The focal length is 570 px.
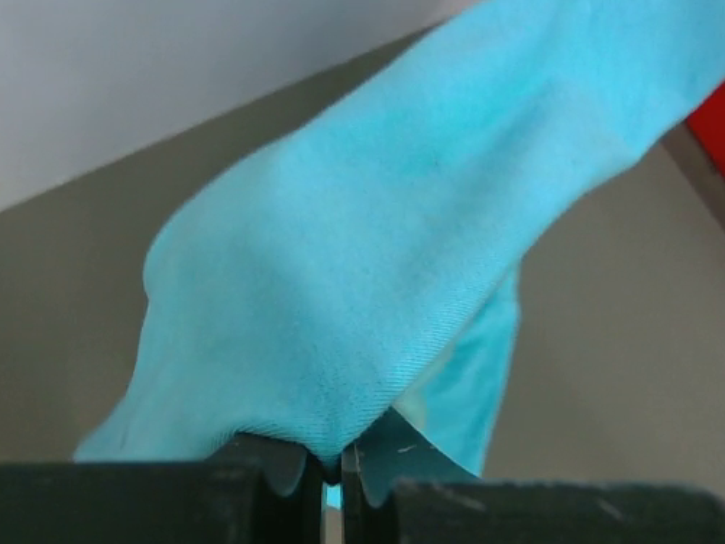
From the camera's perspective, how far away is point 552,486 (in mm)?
34

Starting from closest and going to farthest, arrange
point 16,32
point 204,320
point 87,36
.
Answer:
point 204,320 → point 16,32 → point 87,36

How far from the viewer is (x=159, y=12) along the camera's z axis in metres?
0.312

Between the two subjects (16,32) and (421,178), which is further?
(16,32)

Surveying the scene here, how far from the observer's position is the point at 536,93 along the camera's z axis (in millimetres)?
156

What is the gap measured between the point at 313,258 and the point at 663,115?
0.436 feet

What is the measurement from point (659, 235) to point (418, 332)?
478mm

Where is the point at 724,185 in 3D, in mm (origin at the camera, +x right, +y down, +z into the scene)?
(333, -79, 539)

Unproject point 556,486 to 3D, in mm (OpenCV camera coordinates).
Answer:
(12, 13, 34)

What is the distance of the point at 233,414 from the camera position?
3.75 inches

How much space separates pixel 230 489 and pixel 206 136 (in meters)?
0.434

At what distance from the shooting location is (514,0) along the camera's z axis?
0.537ft

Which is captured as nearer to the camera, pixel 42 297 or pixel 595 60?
pixel 595 60

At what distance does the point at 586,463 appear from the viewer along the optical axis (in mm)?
434

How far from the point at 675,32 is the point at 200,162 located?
1.088ft

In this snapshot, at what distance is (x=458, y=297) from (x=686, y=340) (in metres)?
0.458

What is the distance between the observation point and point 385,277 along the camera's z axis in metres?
0.111

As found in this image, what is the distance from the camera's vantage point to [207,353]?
0.361 ft

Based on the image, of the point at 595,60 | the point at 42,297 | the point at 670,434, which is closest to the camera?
the point at 595,60

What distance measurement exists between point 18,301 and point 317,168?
335 mm

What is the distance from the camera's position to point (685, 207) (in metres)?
0.522

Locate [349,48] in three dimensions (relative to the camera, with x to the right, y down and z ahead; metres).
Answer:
(-0.011, -0.185, 0.473)

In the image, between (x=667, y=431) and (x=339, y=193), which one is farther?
(x=667, y=431)
